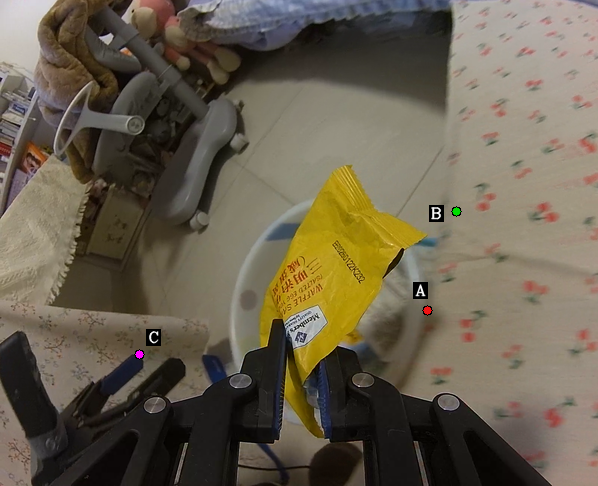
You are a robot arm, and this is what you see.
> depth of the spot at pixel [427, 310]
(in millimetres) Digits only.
149
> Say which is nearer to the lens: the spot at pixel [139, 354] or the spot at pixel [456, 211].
spot at pixel [456, 211]
